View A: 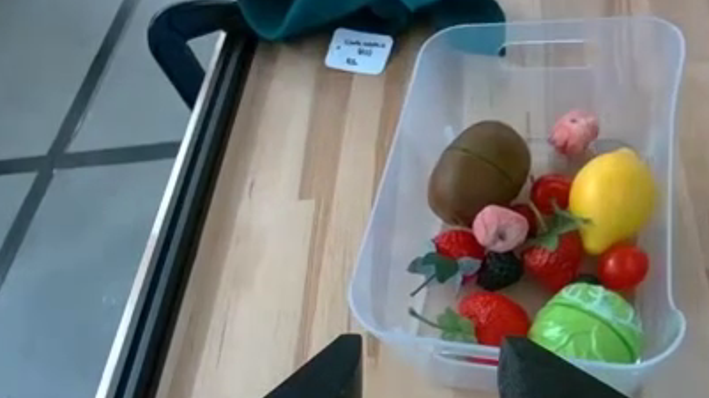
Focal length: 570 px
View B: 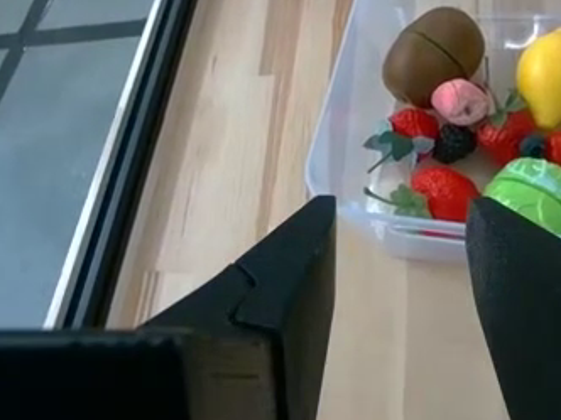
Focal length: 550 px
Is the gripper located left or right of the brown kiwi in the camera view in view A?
left
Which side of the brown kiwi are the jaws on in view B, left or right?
left
